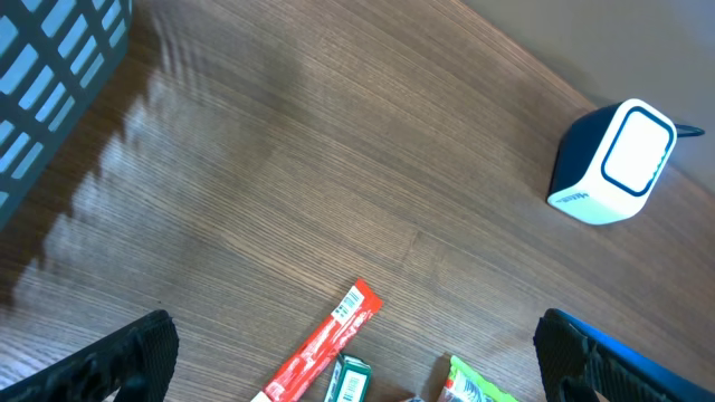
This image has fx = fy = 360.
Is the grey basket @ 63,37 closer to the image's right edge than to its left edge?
No.
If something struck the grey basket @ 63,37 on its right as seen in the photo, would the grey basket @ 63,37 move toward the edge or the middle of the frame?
The edge.
